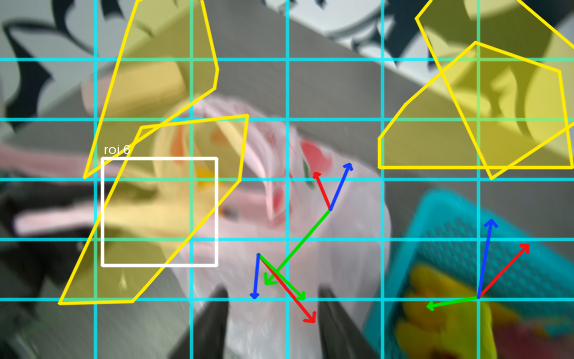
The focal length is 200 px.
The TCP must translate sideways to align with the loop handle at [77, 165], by 15 centimeters left.
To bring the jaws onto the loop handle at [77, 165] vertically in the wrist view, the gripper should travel 3 centimeters up.
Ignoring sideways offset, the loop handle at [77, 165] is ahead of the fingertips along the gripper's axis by 8 centimeters.
